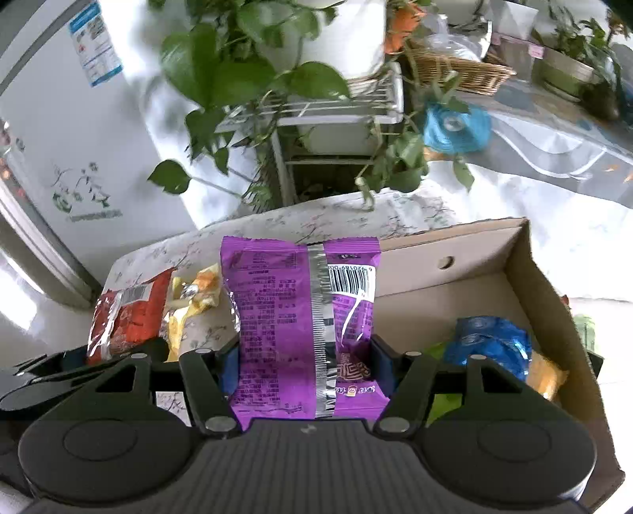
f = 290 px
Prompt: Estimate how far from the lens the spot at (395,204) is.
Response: ~419 mm

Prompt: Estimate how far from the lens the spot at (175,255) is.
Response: ~422 mm

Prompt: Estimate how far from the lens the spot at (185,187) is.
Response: ~308 mm

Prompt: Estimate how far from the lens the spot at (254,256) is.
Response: ~136 mm

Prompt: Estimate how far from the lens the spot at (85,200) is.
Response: ~423 mm

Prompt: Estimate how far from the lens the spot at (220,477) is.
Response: ~40 mm

